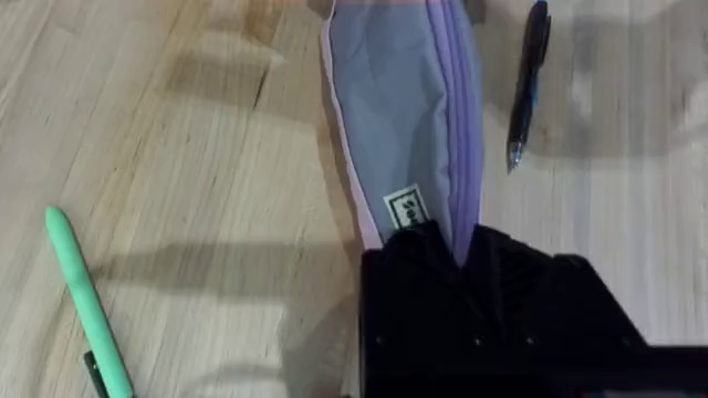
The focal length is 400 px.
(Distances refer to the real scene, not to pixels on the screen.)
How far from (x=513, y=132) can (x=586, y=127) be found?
2.62 inches

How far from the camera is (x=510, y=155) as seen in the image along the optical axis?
0.29 metres

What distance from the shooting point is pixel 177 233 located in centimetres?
24.0

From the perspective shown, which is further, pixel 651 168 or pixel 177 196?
pixel 651 168

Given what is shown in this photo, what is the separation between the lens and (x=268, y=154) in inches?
10.27

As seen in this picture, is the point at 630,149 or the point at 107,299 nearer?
the point at 107,299

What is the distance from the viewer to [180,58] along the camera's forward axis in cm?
26.5

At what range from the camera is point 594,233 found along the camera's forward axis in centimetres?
29.3

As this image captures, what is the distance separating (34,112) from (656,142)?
0.44m

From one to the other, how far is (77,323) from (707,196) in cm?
44.9

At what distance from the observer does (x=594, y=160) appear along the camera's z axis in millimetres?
308

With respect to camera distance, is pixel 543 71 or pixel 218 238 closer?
pixel 218 238

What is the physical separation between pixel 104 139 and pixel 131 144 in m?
0.01

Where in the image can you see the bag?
[404, 122]

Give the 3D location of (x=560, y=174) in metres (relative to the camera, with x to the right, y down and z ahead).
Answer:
(0.155, -0.021, 0.299)

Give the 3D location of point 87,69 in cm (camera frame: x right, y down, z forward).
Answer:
(-16.5, -8.4, 25.2)

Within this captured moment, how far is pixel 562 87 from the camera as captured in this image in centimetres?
31.8

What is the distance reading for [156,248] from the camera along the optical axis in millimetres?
236
